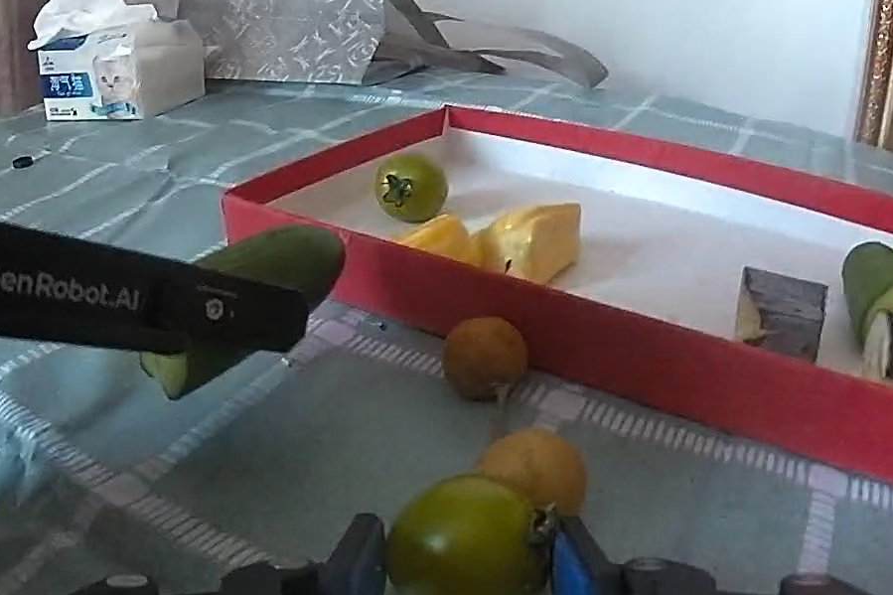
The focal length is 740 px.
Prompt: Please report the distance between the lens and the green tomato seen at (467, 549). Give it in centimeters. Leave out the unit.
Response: 12.7

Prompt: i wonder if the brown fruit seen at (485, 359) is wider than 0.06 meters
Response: no

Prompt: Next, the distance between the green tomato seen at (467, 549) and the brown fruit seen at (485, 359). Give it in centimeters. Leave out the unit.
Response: 10.9

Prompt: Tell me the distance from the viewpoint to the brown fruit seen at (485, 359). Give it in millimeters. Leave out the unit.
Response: 232

